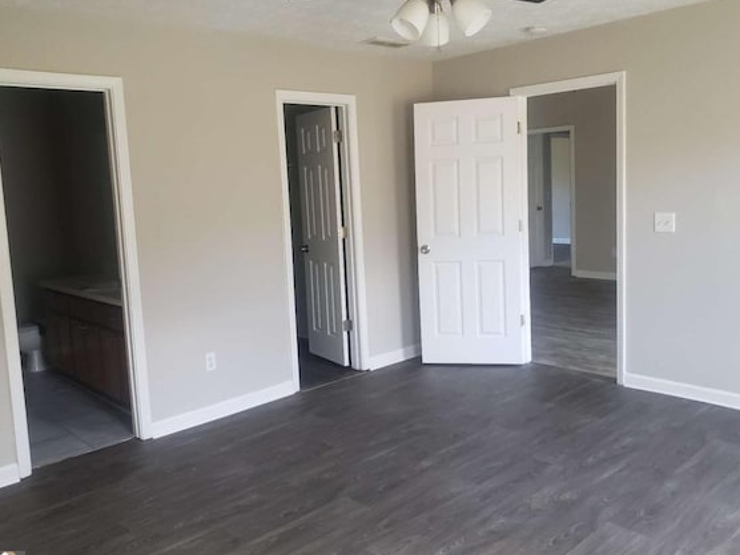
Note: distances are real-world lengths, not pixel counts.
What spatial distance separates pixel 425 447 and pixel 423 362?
1605 millimetres

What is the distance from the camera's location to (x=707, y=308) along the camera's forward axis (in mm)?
4002

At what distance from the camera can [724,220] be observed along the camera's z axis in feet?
12.6

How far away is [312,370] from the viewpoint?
509 cm

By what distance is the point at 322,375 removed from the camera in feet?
16.2

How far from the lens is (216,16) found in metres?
3.57

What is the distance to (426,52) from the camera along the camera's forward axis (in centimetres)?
484

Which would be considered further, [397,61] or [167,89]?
[397,61]

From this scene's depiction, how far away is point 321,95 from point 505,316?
211cm

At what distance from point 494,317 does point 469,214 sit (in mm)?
799

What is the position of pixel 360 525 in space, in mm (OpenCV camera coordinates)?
(-44, 1054, 2797)

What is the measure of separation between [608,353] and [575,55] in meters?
2.32

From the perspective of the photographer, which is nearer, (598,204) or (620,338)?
(620,338)

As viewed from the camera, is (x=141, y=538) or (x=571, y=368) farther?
(x=571, y=368)

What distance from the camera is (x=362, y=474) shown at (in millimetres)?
3274

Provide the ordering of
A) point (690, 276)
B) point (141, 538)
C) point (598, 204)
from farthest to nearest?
point (598, 204)
point (690, 276)
point (141, 538)

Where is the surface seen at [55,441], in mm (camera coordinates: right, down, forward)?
(-1868, 970, 3842)

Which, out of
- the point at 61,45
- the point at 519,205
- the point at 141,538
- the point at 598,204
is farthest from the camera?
the point at 598,204

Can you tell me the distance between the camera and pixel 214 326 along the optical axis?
410 cm

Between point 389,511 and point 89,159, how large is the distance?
3.94 meters

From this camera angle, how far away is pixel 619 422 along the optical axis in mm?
3822

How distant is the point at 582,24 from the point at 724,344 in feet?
7.10

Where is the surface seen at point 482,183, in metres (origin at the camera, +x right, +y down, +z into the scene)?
(0.82, -0.70, 4.79)
